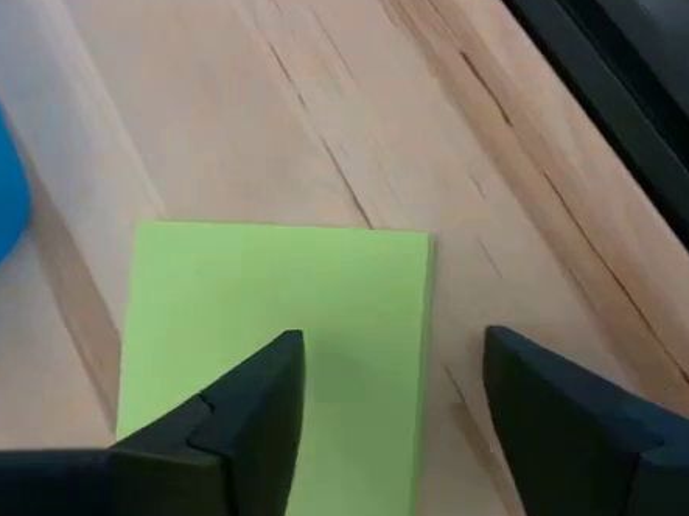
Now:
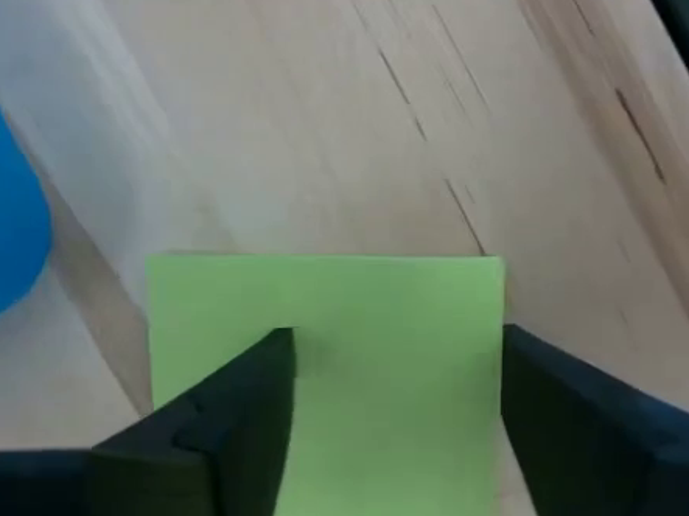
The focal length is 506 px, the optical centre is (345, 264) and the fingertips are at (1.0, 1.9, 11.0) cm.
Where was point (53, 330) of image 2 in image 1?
[28, 308]
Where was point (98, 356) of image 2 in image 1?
[67, 336]
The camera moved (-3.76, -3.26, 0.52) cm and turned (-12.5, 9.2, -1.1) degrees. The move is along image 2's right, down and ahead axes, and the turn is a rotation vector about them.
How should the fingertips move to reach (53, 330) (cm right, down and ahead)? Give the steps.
Same point in image 1: (28, 308)
Lens distortion: small
With the camera's turn undone = (28, 308) rotated by (12.5, -9.2, 1.1) degrees = (-102, 188)
Parallax in x = -102 - 53 = -155 px
Pixels from centre = -102 - 345 = -447 px
Depth = (focal length × move right - pixels from centre × move ahead) / parallax = (506 × (-3.76) - (-447) × 0.52) / (-155) = (-1902.56 - (-232.44)) / (-155) = -1670.12 / (-155) = 10.8 cm
Right of the camera = (x - centre x) × depth / focal length = (53 - 345) × 10.8 / 506 = -6.2 cm
Down from the camera = (y - centre y) × depth / focal length = (330 - 264) × 10.8 / 506 = 1.4 cm
Offset = (right, down, depth) - fingertips = (-6.2, 1.4, 10.8) - (1.0, 1.9, 11.0) = (-7.2, -0.5, -0.2) cm
Would the fingertips close on that exact spot? no
